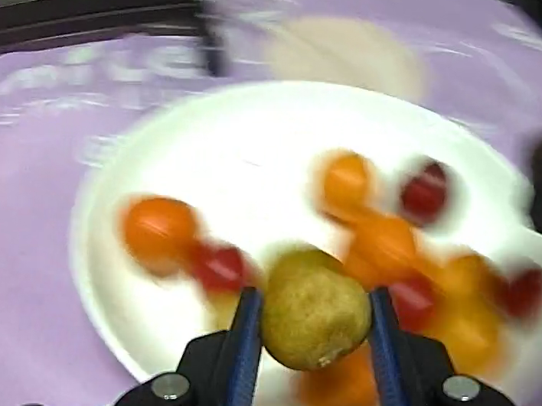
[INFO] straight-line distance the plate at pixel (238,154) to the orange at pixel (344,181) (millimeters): 85
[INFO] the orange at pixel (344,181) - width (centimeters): 3
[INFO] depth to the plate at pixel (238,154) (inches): 12
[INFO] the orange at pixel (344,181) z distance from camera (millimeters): 255
